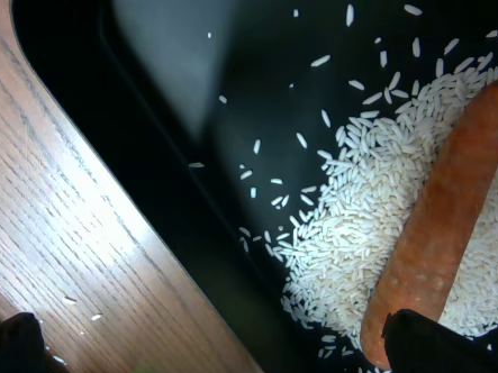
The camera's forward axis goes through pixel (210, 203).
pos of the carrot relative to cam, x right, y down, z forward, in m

0.085, 0.027, 0.146

